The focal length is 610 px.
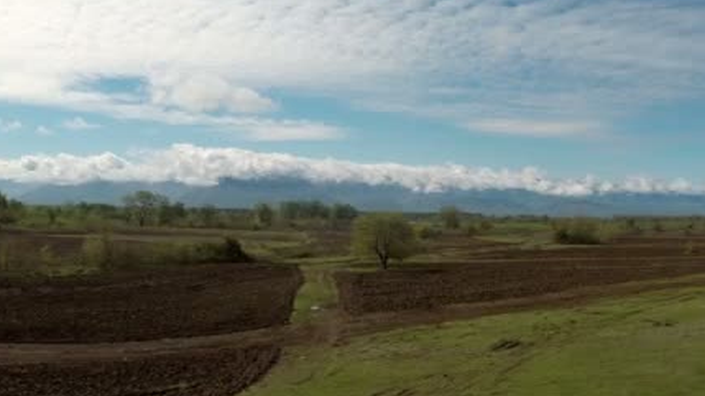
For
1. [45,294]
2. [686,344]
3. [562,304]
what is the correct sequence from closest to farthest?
[686,344] → [562,304] → [45,294]

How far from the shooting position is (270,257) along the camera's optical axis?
66979 millimetres

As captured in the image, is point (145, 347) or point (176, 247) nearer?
point (145, 347)

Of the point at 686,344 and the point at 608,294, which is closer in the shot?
the point at 686,344

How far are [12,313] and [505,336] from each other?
2525cm

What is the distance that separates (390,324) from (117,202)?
5021cm

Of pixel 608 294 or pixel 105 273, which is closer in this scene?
pixel 608 294

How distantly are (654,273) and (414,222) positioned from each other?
920 inches

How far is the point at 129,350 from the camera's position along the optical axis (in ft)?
78.9

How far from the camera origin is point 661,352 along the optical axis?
656 inches

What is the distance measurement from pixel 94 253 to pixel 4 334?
28.9 metres

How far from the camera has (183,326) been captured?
2943 cm

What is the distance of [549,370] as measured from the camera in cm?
1671

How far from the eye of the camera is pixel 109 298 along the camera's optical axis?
3820cm

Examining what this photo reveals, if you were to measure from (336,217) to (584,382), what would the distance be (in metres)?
59.2

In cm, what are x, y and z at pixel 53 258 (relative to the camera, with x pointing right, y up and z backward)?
(-2632, -537, -5314)

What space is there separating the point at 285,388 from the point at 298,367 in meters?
2.94

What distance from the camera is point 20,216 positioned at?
6345 centimetres

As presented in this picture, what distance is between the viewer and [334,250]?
7320 centimetres

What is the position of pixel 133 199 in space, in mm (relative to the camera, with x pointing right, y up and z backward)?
(-24295, -216, -67279)

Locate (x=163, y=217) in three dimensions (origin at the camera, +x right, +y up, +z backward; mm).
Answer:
(-23016, -2437, -73683)

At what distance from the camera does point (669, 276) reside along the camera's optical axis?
4403cm

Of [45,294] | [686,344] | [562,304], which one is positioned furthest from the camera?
[45,294]
